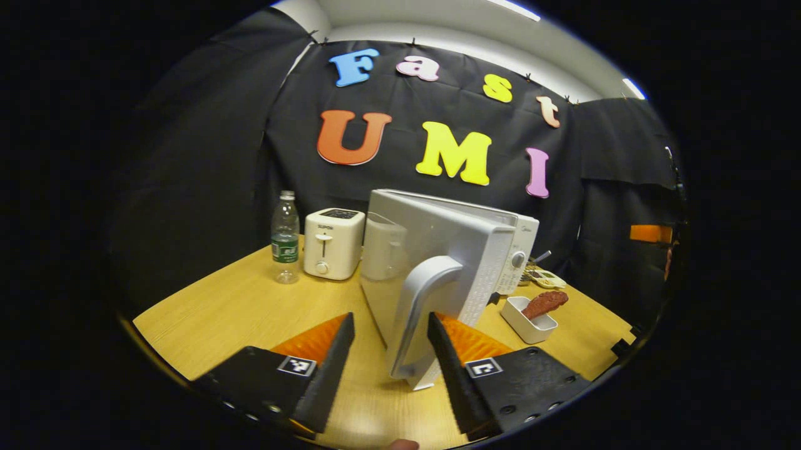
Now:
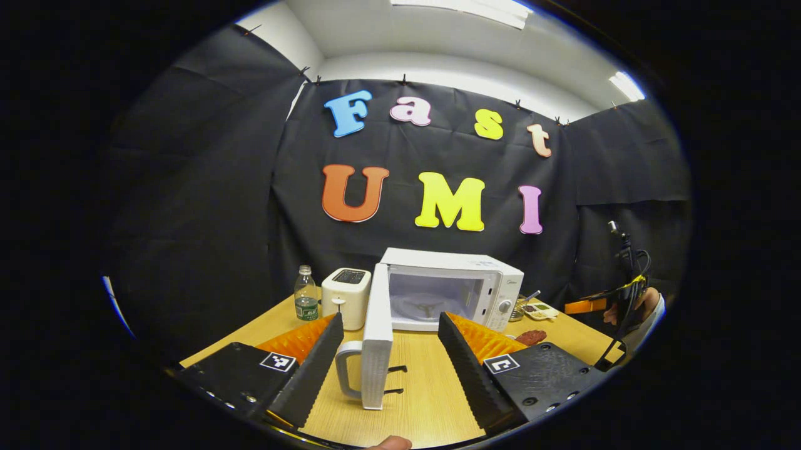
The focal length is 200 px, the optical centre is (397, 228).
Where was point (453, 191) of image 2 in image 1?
[458, 142]
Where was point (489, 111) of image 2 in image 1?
[498, 77]
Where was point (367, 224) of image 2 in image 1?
[363, 168]
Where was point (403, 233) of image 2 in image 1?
[402, 179]
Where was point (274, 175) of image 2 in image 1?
[270, 120]
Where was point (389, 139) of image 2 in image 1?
[394, 90]
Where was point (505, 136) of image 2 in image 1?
[514, 101]
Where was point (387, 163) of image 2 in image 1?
[390, 110]
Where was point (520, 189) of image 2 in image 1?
[528, 150]
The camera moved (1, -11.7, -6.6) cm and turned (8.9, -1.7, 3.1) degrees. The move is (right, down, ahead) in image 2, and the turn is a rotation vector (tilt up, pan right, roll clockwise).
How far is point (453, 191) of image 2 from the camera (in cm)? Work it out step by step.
Match in image 1: (458, 142)
Lens distortion: too large to triangulate
Depth ≈ 90.4 cm
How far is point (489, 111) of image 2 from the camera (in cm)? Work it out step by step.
Match in image 1: (498, 77)
Lens distortion: too large to triangulate
Depth ≈ 90.0 cm
